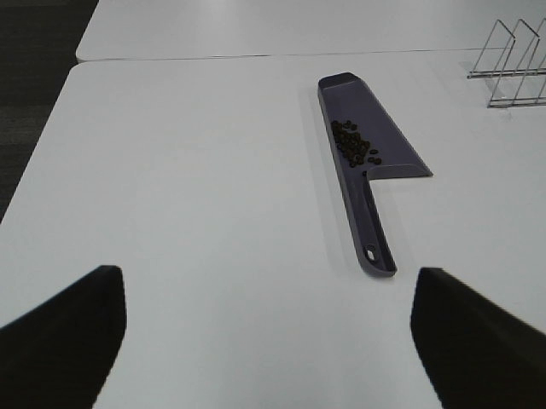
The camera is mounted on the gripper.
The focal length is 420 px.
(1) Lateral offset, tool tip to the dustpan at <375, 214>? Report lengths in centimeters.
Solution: 11.2 centimeters right.
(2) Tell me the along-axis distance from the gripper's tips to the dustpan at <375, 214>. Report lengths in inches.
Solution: 11.5 inches.
